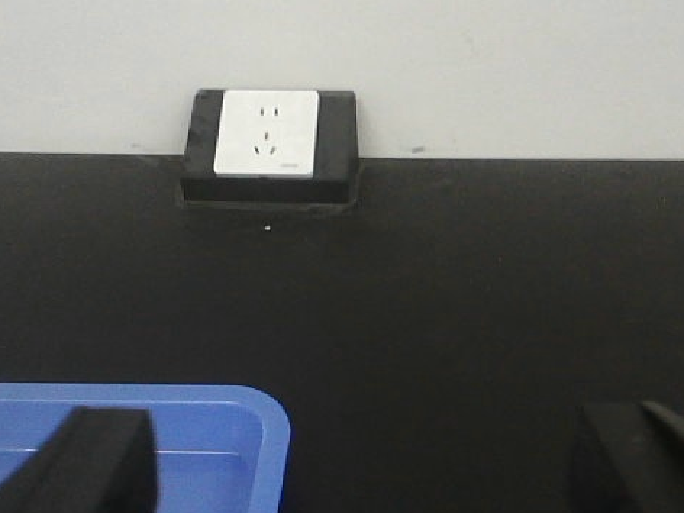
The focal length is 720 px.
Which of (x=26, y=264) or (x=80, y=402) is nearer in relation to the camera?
(x=80, y=402)

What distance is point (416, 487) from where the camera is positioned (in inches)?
14.86

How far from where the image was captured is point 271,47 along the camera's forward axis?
2.111 feet

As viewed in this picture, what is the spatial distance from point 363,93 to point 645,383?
362 mm

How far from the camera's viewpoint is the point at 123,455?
0.10 m

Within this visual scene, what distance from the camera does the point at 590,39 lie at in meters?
0.61

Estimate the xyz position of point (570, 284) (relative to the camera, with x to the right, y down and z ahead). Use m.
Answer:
(0.165, 0.020, 0.514)

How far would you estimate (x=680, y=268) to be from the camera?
524 millimetres

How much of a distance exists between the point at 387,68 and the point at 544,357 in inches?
12.33

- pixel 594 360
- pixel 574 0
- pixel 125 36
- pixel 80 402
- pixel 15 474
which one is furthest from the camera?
pixel 125 36

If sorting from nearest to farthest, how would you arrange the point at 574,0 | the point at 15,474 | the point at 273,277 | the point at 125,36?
the point at 15,474
the point at 273,277
the point at 574,0
the point at 125,36

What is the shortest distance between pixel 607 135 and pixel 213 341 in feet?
1.35

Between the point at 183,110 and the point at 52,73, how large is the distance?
121 mm

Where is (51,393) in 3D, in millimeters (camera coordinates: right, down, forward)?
(-160, 76, 404)

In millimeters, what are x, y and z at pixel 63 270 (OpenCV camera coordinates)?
(-212, 11, 556)

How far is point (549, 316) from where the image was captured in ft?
1.59

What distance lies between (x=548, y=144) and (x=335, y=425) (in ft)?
1.25

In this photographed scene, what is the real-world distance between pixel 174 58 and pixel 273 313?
288mm

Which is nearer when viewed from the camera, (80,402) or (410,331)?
(80,402)

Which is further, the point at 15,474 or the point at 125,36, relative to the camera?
the point at 125,36

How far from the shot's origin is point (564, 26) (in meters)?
0.61

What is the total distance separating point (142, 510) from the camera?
104mm

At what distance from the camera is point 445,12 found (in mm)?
611
